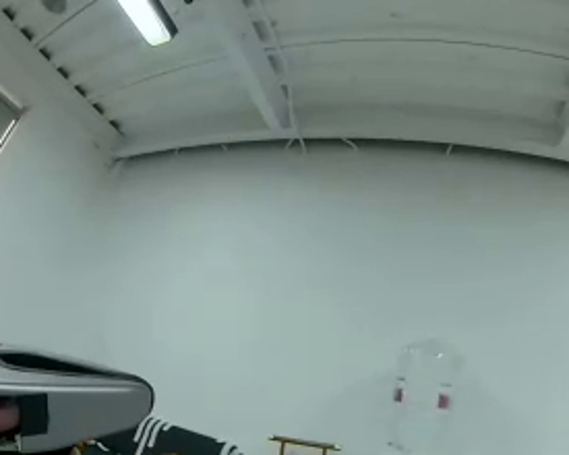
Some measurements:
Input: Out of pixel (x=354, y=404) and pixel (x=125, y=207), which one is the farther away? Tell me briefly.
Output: Pixel (x=125, y=207).
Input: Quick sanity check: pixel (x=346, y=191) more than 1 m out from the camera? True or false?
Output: True
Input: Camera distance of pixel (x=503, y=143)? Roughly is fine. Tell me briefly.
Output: About 1.7 m from the camera.
